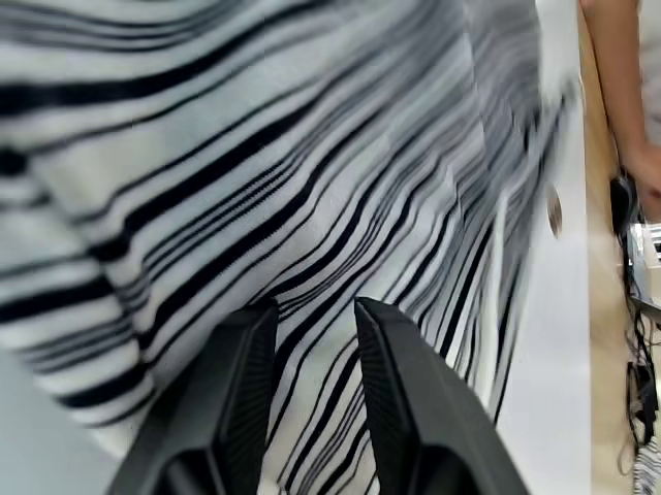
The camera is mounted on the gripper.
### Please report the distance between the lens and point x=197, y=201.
81mm

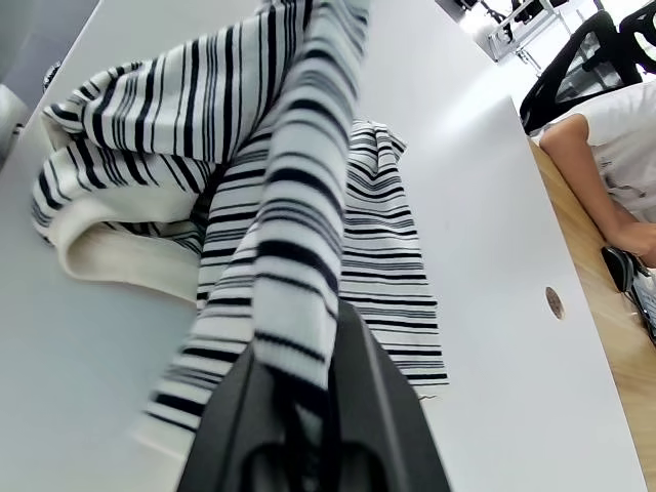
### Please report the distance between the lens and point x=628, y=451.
362mm

